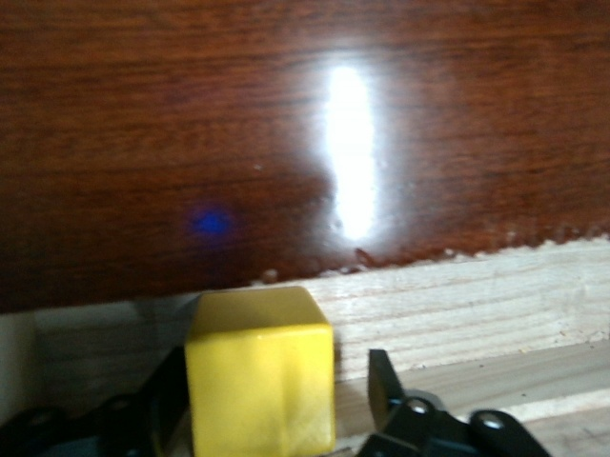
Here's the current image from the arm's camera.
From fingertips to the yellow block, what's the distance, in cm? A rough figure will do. 6
